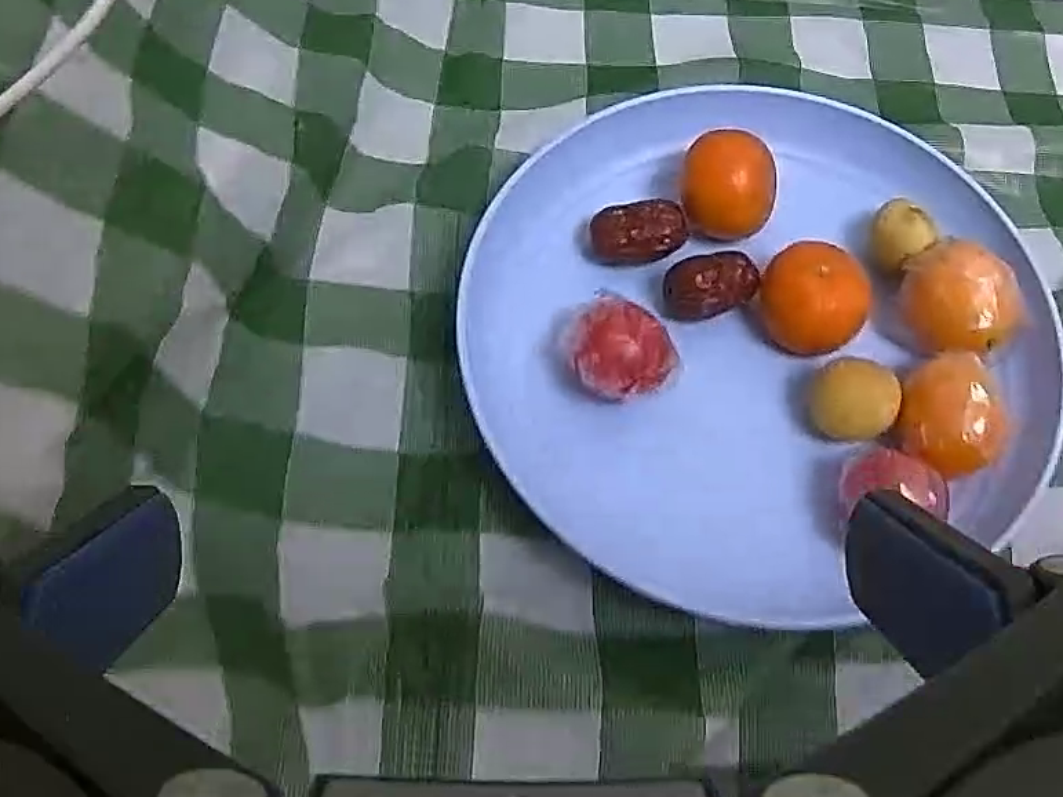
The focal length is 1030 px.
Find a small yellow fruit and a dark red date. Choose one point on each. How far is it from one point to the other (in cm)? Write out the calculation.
Small yellow fruit: pixel (852, 396), depth ≈ 29.7 cm
Dark red date: pixel (714, 283), depth ≈ 32.2 cm
Offset in the image plane ≈ 5.1 cm
Depth offset = 32.2 - 29.7 = 2.5 cm
Total distance = sqrt(offset in the image plane^2 + depth offset^2) = sqrt(5.1^2 + 2.5^2) = 5.7 cm
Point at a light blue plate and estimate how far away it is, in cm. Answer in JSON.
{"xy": [699, 488], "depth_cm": 29.7}
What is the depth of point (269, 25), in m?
0.353
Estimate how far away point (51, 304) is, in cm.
22.7
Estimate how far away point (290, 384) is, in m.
0.301
